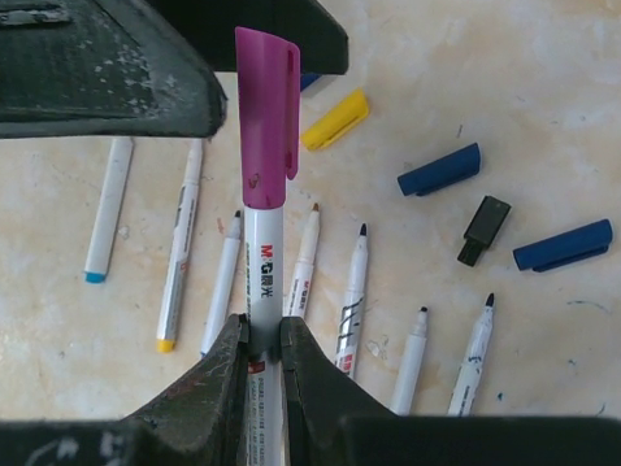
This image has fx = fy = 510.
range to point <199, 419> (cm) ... 7.5
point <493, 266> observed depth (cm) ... 25.3
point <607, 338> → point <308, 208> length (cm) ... 15.7
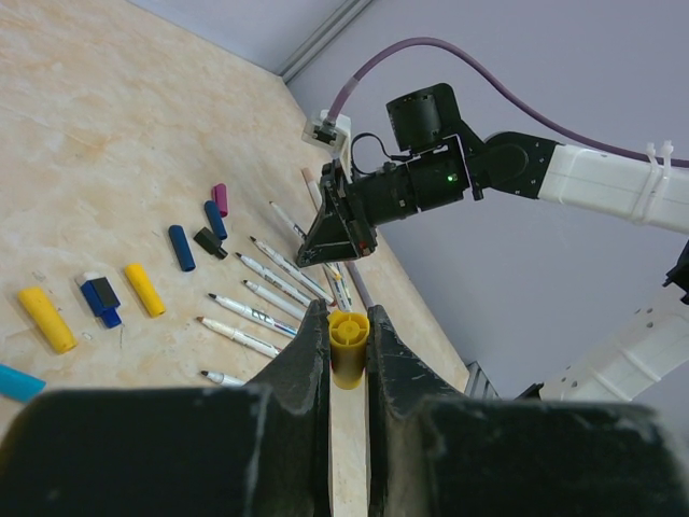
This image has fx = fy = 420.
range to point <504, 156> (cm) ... 40.7
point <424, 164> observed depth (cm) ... 42.9
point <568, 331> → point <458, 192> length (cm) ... 49.7
